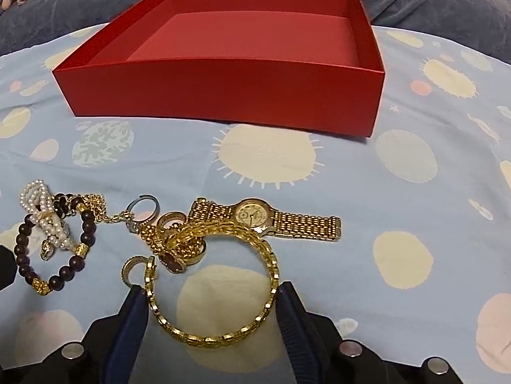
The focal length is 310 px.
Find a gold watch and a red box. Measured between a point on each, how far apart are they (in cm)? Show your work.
Gold watch: at (252, 212), depth ~ 16.1 cm
Red box: at (266, 51), depth ~ 26.5 cm
Difference in the image plane ~ 15.5 cm
Depth difference = 26.5 - 16.1 = 10.4 cm
Distance = sqrt(difference in the image plane**2 + depth difference**2) = sqrt(15.5**2 + 10.4**2) = 18.7 cm
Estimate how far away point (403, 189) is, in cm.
15.8
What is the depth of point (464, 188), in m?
0.150
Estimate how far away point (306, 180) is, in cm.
17.1
